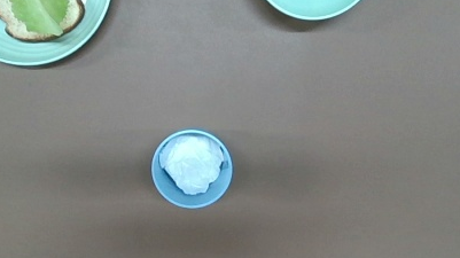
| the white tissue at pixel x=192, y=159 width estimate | 6 cm |
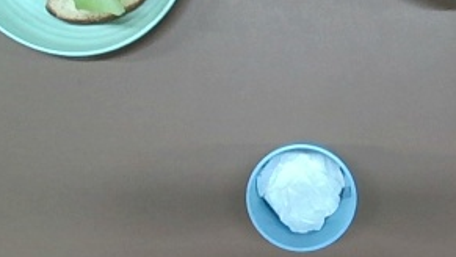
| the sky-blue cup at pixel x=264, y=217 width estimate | 9 cm |
